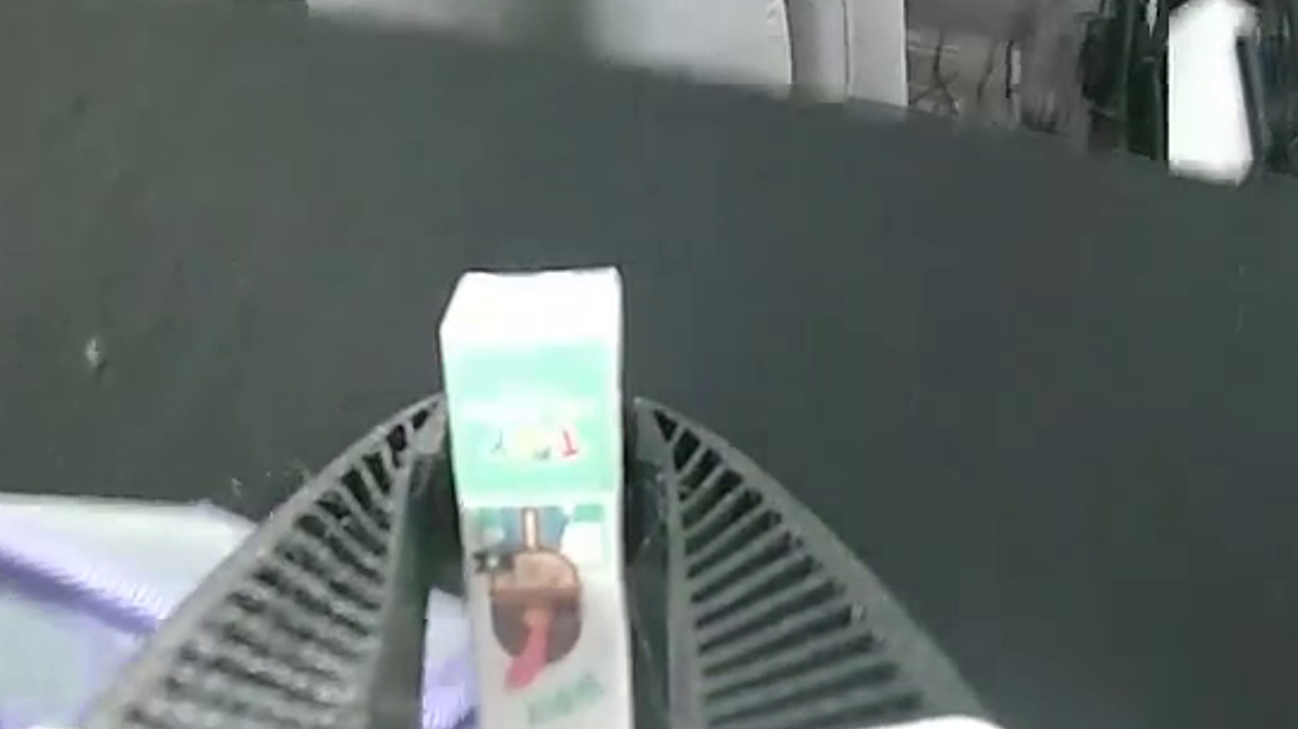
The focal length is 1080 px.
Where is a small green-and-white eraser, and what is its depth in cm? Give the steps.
Location: (534, 335)
Opposite edges: (464, 552), (620, 548)
Size in the image = √((620 - 464)² + (552 - 548)²) = 156 px
Actual size ≈ 1.8 cm
Distance from the camera = focal length × actual size / size in the image = 1080 × 1.8 / 156 = 12.5 cm
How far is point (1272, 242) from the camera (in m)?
0.40
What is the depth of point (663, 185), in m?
0.44
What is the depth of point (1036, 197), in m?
0.42
